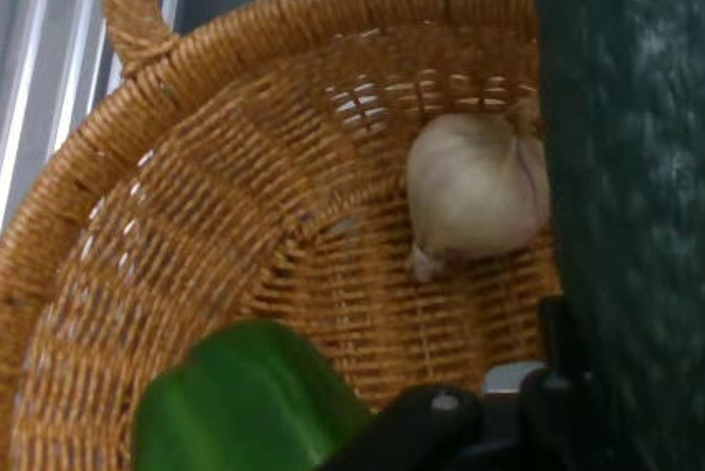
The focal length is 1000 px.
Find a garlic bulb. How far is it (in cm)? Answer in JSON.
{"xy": [476, 192], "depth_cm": 32.9}
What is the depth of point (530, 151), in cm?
33.8
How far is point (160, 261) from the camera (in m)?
0.360
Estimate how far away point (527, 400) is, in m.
0.128
